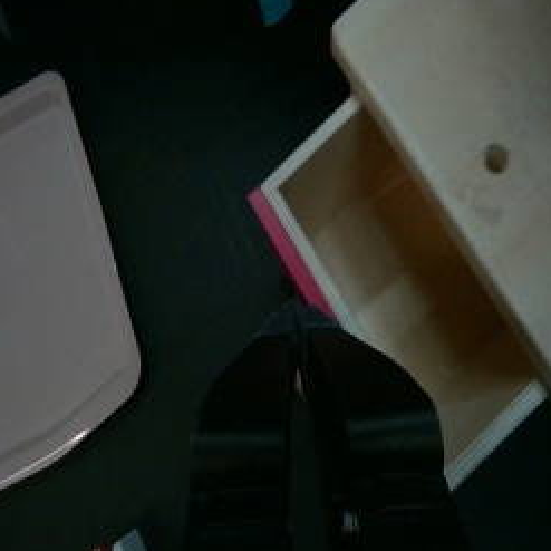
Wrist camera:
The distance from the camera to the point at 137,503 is 23.0 centimetres.
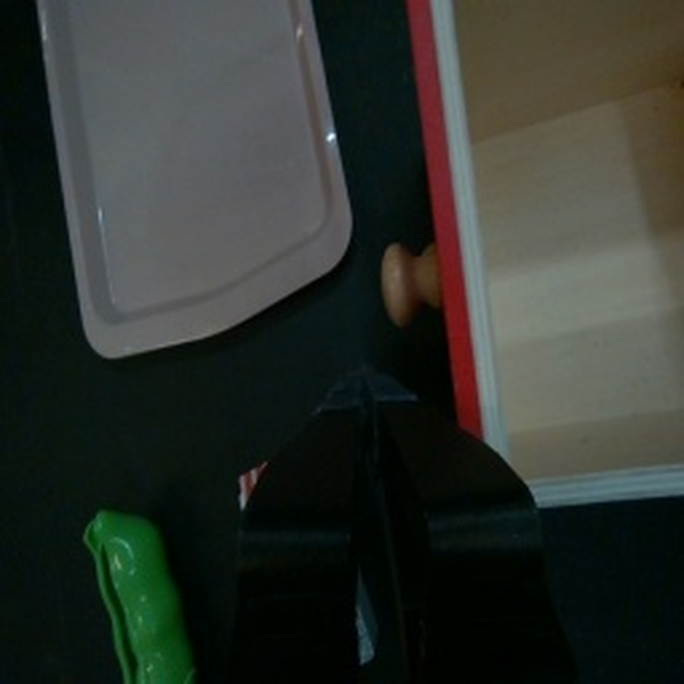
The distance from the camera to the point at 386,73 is 21.7 centimetres.
